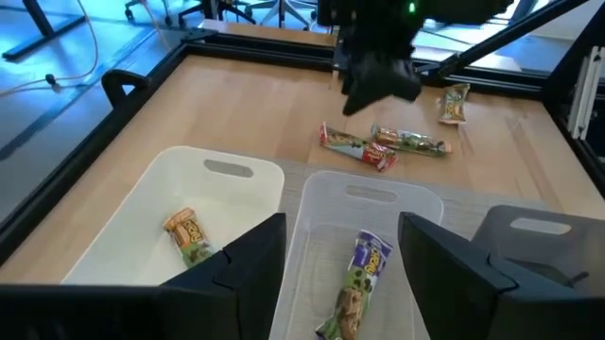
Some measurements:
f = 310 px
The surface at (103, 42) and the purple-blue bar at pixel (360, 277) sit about 282 cm from each other.
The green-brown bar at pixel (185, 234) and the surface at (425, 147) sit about 36 cm from each other.
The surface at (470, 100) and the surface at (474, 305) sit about 63 cm from each other.
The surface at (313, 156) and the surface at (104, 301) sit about 42 cm from each other.
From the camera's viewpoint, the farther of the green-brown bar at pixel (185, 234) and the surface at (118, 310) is the green-brown bar at pixel (185, 234).
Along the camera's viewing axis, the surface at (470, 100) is 59 cm out.
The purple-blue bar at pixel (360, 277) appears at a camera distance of 31 cm.
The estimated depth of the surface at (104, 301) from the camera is 4 cm.
